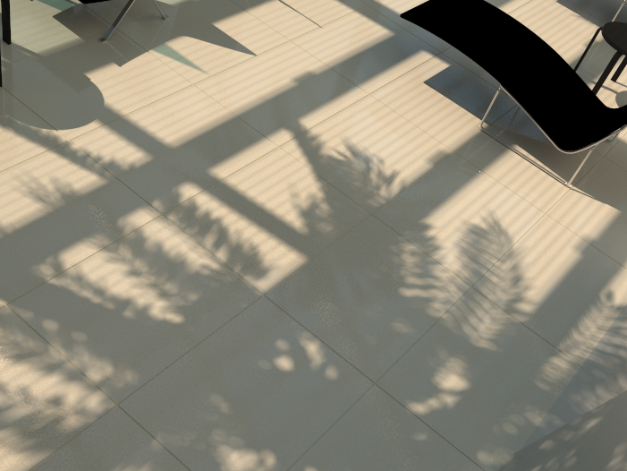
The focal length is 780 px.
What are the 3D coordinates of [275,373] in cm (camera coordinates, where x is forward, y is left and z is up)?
(410, 20, -74)

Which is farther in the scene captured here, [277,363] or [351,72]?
[351,72]

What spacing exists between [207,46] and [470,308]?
291 cm

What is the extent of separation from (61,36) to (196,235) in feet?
6.86

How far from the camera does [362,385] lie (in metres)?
4.20

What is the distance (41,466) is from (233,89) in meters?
3.31

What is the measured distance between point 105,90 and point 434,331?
9.05ft

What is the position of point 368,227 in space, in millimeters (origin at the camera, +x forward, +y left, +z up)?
(5159, -360, 43)

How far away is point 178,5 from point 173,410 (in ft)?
12.5

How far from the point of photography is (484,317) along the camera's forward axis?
4840 millimetres

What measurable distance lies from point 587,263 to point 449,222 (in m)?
1.02

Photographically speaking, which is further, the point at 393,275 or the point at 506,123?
the point at 506,123

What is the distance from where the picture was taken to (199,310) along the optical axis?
4279mm

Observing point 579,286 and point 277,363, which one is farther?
point 579,286

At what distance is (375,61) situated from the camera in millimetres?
6671

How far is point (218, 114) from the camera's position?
5598 millimetres

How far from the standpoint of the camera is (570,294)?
5220 mm

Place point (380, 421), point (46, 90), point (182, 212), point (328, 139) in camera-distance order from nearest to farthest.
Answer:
point (380, 421)
point (182, 212)
point (46, 90)
point (328, 139)

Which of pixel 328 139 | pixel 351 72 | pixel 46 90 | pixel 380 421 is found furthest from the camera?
pixel 351 72

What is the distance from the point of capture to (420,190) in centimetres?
559

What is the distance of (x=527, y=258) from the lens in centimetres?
537

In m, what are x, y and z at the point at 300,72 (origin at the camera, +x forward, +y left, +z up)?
(6.26, 0.10, 1.24)

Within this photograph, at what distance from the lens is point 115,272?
4311mm
